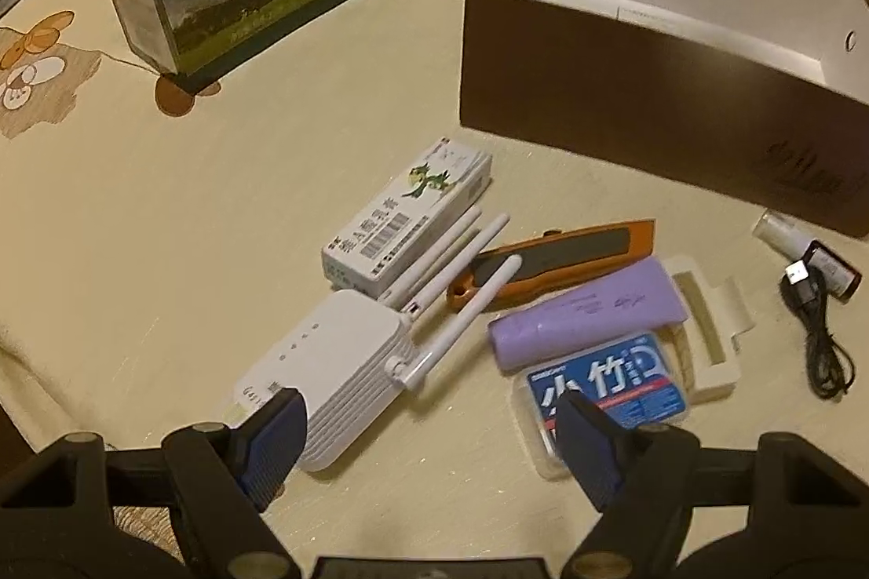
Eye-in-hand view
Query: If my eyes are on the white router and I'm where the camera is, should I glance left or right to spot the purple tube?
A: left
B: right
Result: B
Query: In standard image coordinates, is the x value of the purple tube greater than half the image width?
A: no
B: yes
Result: B
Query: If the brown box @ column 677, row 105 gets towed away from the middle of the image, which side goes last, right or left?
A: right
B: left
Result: B
